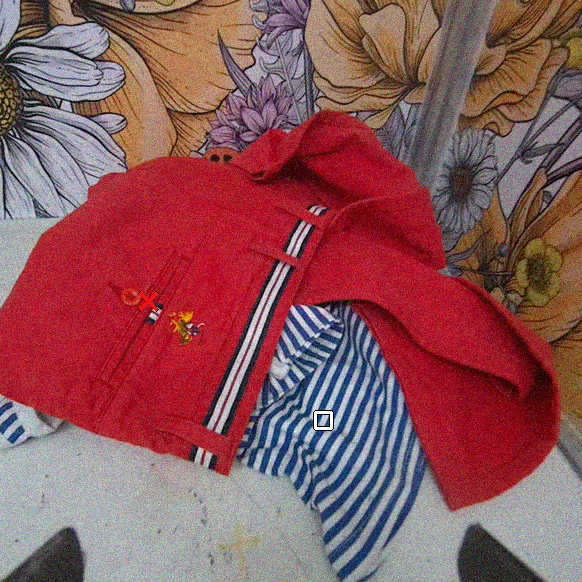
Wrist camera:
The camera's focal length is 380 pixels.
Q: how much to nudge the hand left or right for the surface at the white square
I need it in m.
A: 0.043 right
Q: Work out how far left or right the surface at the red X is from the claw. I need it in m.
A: 0.092 left
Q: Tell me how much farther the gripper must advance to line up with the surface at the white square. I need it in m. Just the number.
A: 0.163
